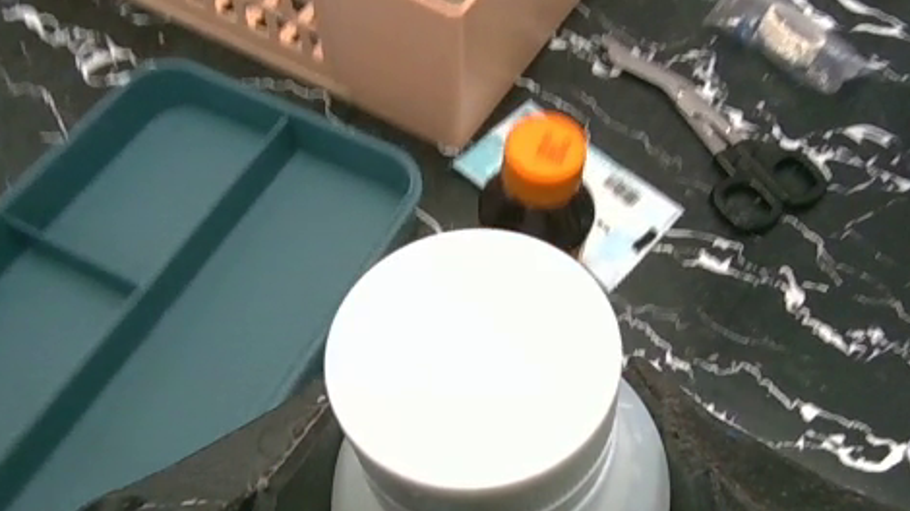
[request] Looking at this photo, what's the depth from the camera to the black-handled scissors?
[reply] 0.381 metres
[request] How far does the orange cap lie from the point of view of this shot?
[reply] 0.260 metres
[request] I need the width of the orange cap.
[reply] 0.026 metres
